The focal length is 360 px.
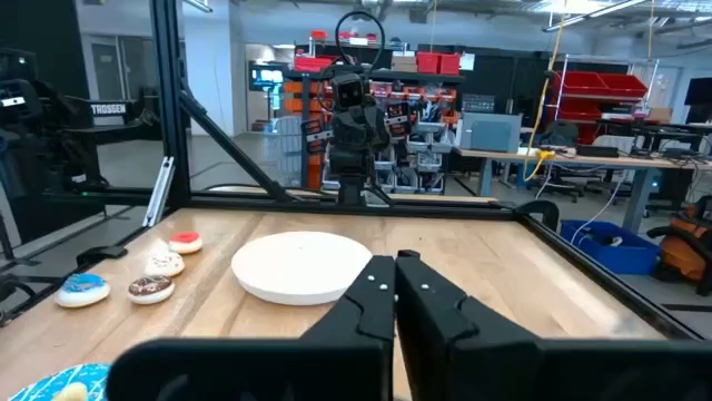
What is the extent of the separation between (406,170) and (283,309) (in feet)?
6.822

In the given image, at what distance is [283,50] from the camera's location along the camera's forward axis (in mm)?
4747

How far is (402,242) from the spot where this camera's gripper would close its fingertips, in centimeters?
54.0

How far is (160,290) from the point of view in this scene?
0.428m

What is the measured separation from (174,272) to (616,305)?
59.1cm

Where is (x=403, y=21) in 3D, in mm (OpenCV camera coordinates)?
(588, -2327, 4632)

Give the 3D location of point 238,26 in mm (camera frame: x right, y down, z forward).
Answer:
(-1551, -2285, 4653)

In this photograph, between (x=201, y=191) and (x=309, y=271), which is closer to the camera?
(x=309, y=271)

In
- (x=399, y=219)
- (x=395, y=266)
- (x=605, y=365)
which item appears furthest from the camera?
(x=399, y=219)

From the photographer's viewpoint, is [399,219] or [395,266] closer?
[395,266]

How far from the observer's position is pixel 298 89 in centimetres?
266.0

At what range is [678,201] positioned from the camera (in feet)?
11.424

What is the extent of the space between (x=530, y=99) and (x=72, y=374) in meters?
4.697

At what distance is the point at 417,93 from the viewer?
238.1 cm

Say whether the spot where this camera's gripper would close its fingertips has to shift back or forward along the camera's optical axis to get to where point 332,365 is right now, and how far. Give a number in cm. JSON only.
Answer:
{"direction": "back", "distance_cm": 7.4}

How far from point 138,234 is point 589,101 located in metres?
3.698

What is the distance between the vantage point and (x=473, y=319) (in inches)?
2.55

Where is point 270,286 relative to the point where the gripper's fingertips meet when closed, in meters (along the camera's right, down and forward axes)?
(-0.121, 0.089, 0.348)

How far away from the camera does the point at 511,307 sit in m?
0.451

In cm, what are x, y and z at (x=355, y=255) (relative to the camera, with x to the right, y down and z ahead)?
(-0.4, 8.2, 55.5)

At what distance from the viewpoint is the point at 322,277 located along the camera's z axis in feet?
1.596

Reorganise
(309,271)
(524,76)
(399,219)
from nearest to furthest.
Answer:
(309,271) → (399,219) → (524,76)

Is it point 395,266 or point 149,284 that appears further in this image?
point 149,284

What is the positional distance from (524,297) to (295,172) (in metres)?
2.341

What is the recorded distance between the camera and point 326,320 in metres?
0.065

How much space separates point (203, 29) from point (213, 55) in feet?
1.117

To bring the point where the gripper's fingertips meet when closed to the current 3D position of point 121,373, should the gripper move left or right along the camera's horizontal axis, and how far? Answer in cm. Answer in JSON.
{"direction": "left", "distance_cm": 3.4}
